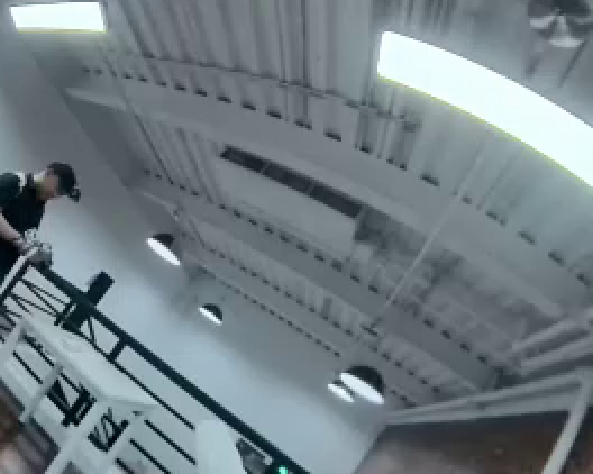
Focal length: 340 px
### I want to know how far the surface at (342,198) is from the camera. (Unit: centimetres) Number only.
270.2

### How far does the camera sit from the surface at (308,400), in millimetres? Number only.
4823

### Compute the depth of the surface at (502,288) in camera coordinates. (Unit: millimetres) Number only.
2562

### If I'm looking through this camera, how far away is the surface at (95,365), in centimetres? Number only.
149.4

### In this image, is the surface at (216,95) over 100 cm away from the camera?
yes

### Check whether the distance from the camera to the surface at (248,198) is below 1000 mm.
no

